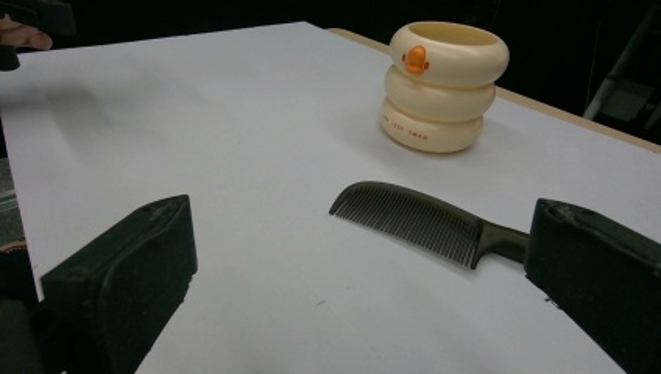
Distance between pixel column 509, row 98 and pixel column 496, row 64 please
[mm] About 253 millimetres.
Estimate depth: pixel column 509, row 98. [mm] About 494 millimetres.
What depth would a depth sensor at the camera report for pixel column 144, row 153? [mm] About 295 millimetres.
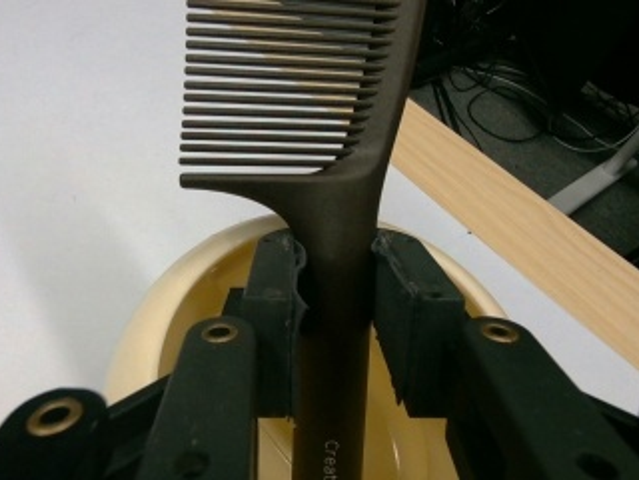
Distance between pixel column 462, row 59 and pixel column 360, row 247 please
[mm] About 1775 millimetres.
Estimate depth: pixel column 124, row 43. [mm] About 326 millimetres.
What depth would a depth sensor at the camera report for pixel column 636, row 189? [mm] About 1384 millimetres.
